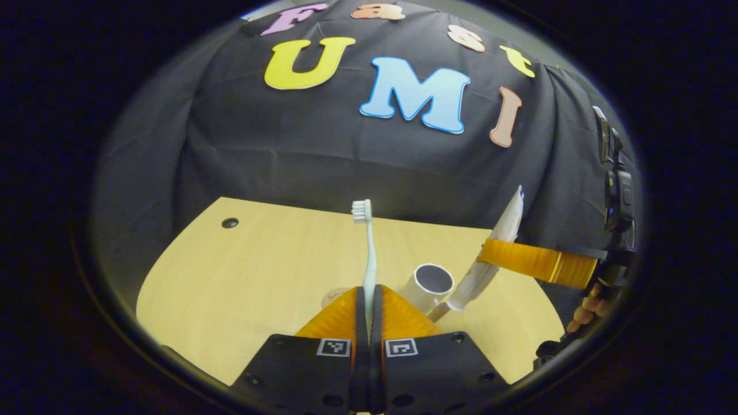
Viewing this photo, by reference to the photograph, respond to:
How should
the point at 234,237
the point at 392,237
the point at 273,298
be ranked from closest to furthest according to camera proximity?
the point at 273,298 → the point at 234,237 → the point at 392,237

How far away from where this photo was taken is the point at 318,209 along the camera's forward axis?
0.782m

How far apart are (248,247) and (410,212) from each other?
0.660 m

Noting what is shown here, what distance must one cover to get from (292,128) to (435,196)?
689mm

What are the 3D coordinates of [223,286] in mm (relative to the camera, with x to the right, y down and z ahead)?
(-346, 193, 300)

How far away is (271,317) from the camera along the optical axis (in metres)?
0.279

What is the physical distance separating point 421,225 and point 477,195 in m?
0.339

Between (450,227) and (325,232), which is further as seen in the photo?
(450,227)

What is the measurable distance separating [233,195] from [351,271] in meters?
0.723

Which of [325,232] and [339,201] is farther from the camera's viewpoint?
[339,201]

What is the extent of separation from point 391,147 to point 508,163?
0.621m

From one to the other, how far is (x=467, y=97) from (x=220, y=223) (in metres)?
1.131

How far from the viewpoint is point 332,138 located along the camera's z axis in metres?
0.643

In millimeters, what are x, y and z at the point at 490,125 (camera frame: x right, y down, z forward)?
(549, -458, 614)

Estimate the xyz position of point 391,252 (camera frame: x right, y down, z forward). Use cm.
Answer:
(6.7, 13.7, 57.0)

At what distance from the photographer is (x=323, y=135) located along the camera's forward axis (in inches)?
24.98

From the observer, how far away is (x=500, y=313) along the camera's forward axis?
0.339 meters

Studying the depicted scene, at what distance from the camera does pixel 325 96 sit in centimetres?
55.5

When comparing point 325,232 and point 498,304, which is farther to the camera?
point 325,232

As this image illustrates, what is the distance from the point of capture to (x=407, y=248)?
60.6 centimetres

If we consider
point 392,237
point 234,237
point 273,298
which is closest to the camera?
point 273,298

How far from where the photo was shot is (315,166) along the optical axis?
2.268 ft

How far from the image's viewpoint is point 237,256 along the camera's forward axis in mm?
401
